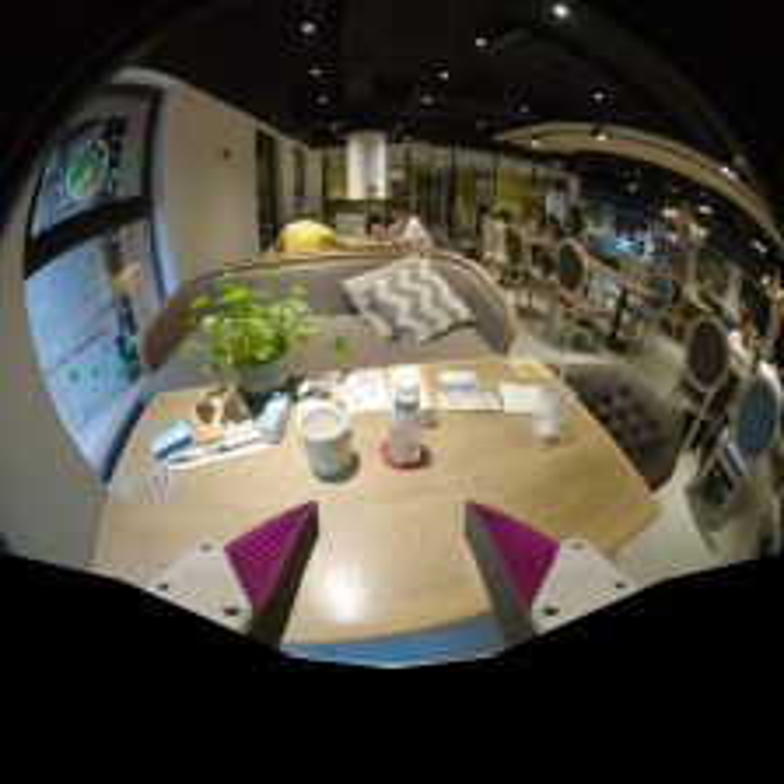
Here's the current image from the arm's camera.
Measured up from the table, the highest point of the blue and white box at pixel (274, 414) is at 4.2 centimetres.
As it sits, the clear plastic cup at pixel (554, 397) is 10.5 centimetres tall.
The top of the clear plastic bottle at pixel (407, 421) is 16.2 centimetres above the table.
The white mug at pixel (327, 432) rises 9.7 centimetres from the table.
